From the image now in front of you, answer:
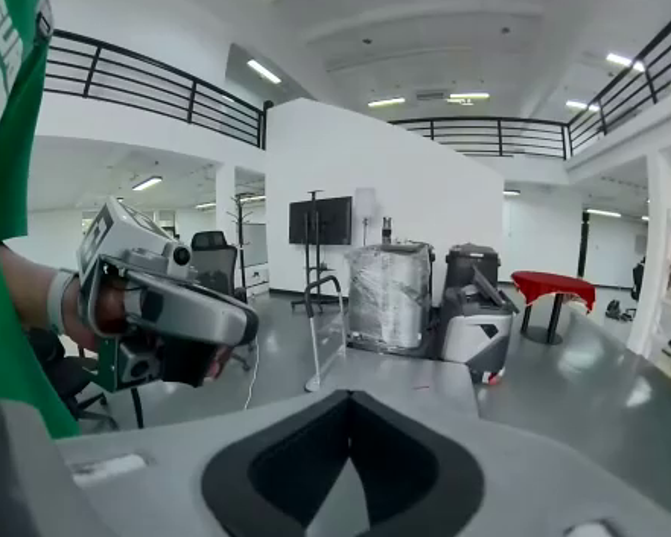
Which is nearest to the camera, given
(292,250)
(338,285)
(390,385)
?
(390,385)

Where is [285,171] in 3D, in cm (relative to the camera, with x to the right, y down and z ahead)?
(-87.9, -168.5, 382.3)

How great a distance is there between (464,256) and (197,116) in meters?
4.201

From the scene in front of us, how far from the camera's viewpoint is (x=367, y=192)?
9.315ft

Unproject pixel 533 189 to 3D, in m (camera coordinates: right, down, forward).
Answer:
(4.508, -1.893, 4.120)

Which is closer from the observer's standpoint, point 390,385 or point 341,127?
point 390,385

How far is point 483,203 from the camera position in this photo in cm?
258.7

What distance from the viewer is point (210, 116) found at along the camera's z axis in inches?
124.73

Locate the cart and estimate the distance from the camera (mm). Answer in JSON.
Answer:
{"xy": [390, 376], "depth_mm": 1461}

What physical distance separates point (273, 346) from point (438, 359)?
5.316ft

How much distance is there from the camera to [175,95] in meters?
2.460

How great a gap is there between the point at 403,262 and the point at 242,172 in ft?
11.850

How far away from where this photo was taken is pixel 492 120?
3472 mm

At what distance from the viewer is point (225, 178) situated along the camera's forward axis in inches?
132.07

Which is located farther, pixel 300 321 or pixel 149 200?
pixel 149 200

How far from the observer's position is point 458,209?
2.725 meters

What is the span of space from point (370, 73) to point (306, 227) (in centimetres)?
544.2

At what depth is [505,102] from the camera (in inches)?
200.82
